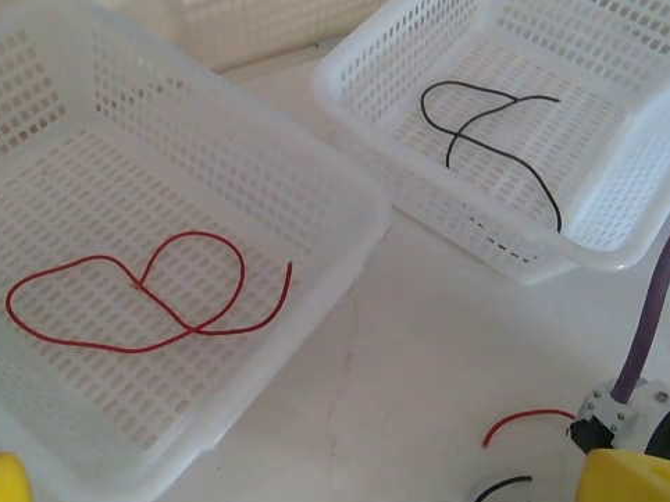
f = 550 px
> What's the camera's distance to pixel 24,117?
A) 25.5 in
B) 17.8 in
B
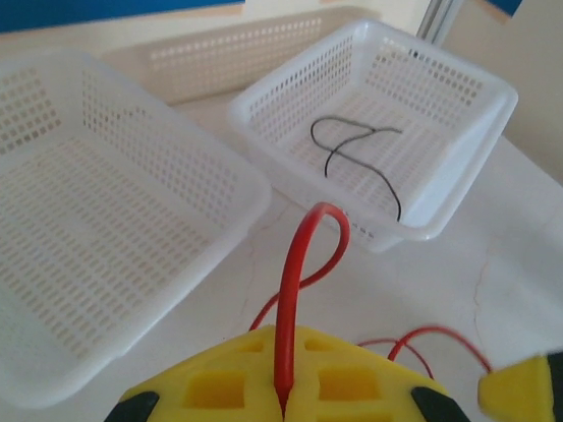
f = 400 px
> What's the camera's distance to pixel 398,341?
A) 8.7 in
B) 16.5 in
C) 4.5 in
B
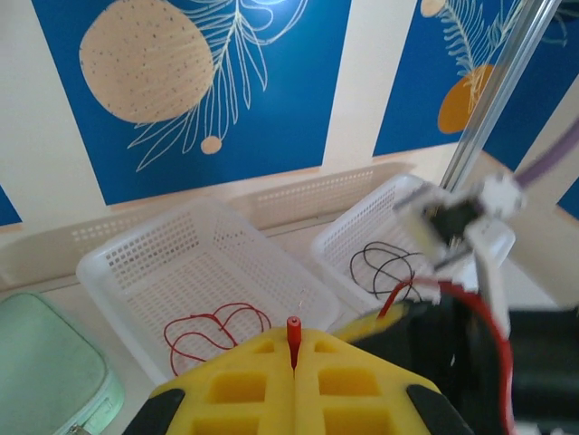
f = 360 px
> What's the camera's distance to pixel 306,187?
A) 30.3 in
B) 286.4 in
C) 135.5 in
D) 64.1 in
A
